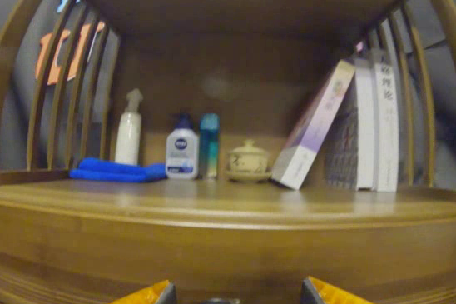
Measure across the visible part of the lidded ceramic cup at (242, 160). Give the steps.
Real size ≈ 7.4 cm
Endpoints: (227, 159), (270, 162)
Apparent size = √((270 - 227)² + (162 - 159)²) = 43 px
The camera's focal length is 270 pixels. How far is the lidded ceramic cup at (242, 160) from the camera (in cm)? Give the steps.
Distance = focal length × real size / apparent size = 270 × 7.4 / 43 = 46.5 cm
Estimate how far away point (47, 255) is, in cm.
17.6
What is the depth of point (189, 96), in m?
0.52
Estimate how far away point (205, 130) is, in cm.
49.0
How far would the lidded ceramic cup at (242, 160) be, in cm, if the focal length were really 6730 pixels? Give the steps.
Distance = focal length × real size / apparent size = 6730 × 7.4 / 43 = 1158.2 cm
